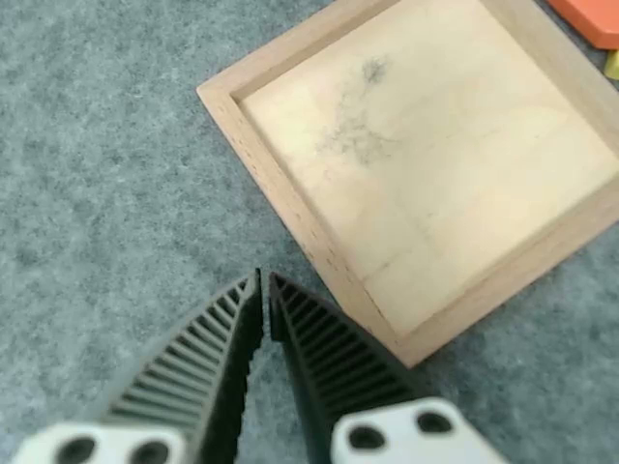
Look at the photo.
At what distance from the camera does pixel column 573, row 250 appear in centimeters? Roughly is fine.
About 14 cm
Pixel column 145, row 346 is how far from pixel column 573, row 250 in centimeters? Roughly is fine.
About 14 cm
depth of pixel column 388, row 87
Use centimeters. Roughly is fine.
About 15 cm
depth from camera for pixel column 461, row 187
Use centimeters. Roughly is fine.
About 14 cm
